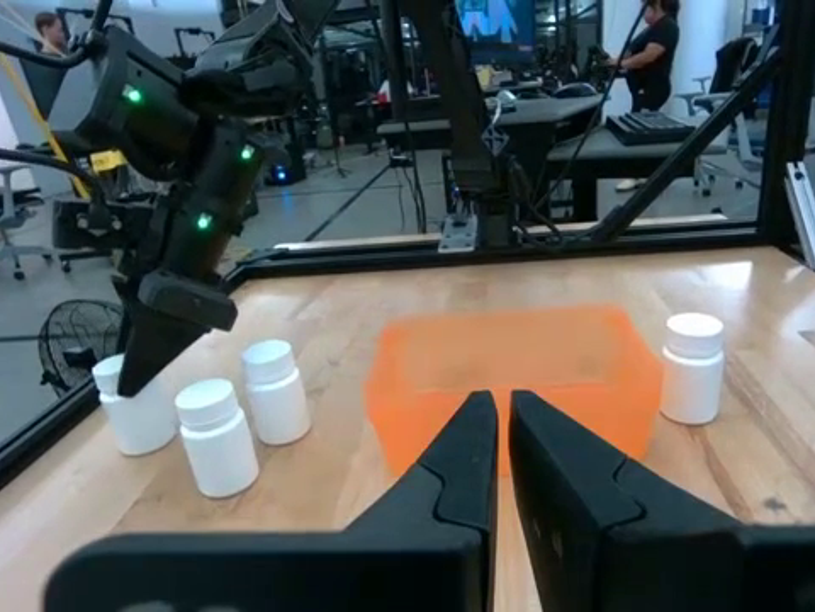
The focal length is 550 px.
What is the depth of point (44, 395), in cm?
227.8
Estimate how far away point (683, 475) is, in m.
0.340
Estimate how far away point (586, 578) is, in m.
0.064
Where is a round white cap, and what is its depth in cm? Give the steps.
Position in the image: (696, 330)
Endpoints: (668, 335), (722, 335)
Span in pixels = 722 − 668 = 54 px
True span ≈ 3.5 cm
Distance from the camera = focal length × true span / span in pixels = 550 × 3.5 / 54 = 35.6 cm
